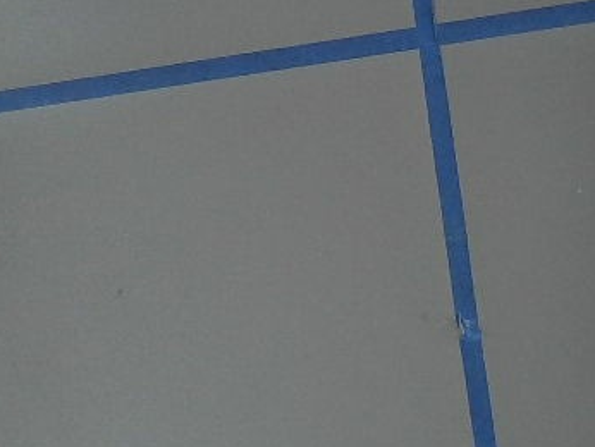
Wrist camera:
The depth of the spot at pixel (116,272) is thirty-nine centimetres.
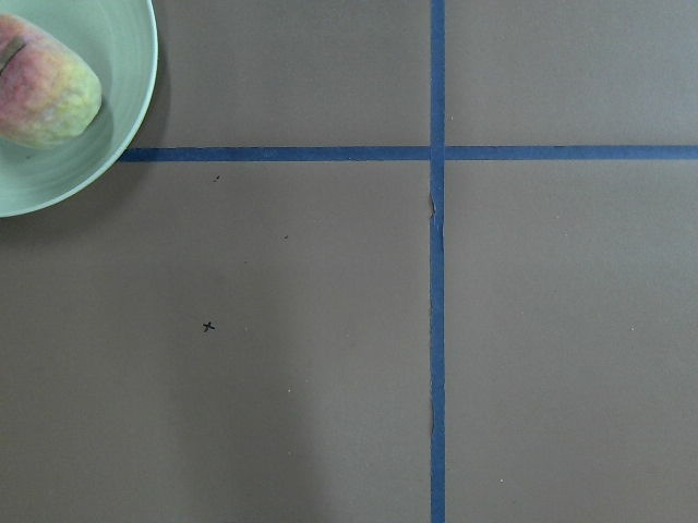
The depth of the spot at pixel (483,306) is thirty-seven centimetres.
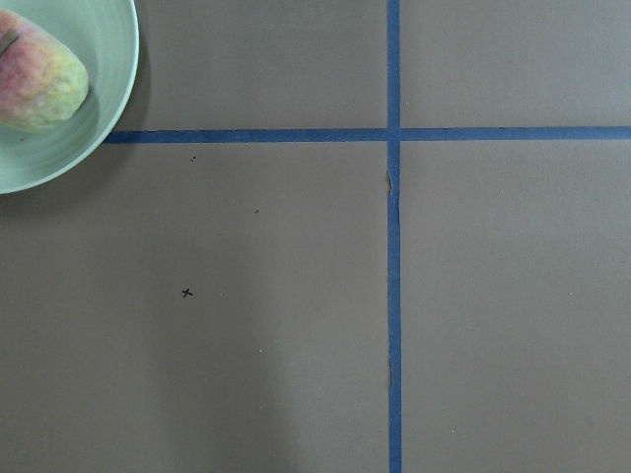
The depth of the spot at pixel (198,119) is thirty-six centimetres.
